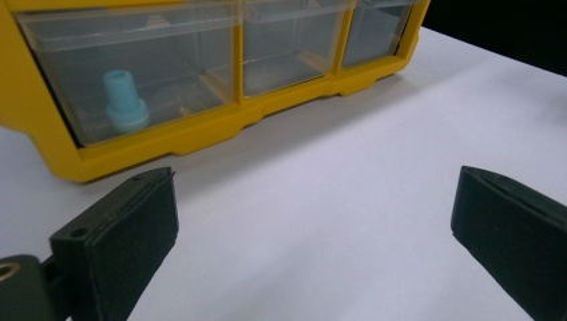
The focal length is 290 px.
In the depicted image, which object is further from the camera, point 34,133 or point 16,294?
point 34,133

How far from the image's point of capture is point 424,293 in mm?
163

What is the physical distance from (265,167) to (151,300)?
0.381 ft

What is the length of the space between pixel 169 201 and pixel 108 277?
0.094ft

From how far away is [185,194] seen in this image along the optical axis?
0.20 m

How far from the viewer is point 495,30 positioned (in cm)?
59.4

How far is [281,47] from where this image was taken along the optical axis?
0.801 feet

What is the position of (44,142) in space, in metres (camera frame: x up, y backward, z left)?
(0.010, -0.157, 0.131)

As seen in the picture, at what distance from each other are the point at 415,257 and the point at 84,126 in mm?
217

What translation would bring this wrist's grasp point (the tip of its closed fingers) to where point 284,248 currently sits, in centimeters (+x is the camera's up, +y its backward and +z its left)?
(-4.5, -6.2, 0.9)

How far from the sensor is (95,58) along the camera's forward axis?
0.16 m

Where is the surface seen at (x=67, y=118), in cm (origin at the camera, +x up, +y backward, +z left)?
(2.5, -16.9, 12.7)

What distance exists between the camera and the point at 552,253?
0.06 metres

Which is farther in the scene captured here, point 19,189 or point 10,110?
point 19,189

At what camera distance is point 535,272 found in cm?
6.5

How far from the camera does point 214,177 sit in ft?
0.70

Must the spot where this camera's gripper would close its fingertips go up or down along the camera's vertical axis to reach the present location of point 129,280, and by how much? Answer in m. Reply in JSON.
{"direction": "down", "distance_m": 0.020}

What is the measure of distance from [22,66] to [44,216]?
9.1 cm

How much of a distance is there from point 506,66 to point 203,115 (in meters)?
0.49

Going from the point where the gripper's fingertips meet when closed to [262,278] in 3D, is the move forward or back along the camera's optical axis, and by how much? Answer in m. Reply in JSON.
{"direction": "forward", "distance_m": 0.047}

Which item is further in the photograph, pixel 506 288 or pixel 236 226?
pixel 236 226

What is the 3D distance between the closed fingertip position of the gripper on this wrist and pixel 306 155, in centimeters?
13.0

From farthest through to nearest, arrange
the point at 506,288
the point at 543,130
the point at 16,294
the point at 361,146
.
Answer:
the point at 543,130 > the point at 361,146 > the point at 506,288 > the point at 16,294

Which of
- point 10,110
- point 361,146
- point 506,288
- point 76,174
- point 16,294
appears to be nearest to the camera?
point 16,294

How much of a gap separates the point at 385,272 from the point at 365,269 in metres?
0.01

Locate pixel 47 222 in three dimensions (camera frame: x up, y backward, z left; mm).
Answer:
(-37, -172, 141)

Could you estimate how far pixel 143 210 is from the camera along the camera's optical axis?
0.07 m
